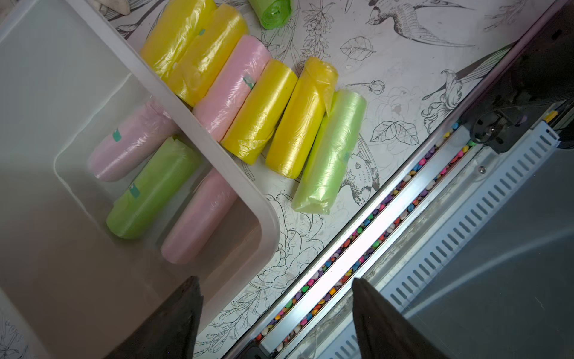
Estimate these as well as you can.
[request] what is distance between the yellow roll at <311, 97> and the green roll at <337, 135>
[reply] 5.4 centimeters
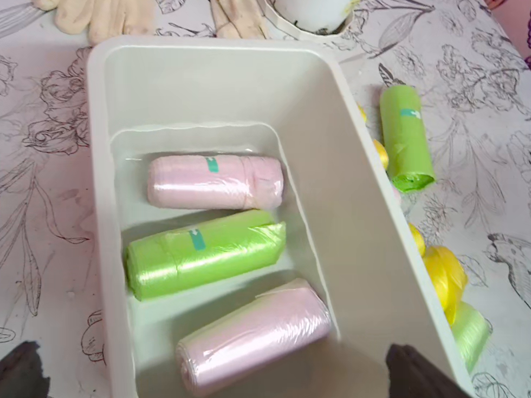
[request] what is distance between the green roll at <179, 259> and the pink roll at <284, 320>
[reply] 10.2 centimeters
